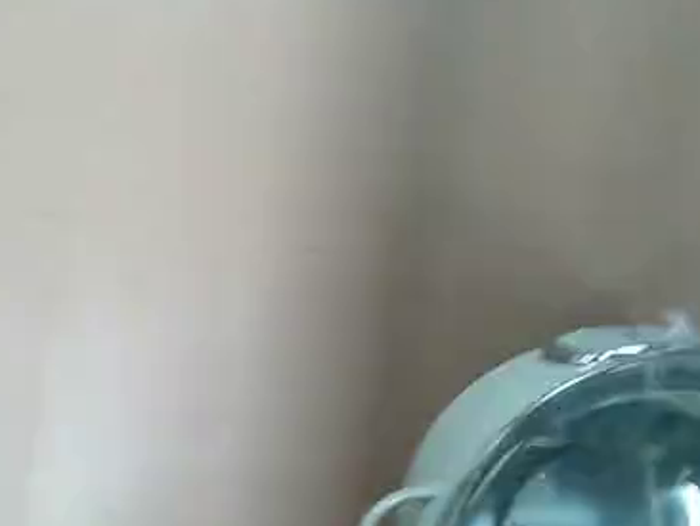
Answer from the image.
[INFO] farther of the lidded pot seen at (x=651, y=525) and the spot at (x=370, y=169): the spot at (x=370, y=169)
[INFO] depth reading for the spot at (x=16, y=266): 487 mm
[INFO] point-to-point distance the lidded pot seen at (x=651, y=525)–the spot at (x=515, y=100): 272 mm
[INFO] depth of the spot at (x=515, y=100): 507 mm
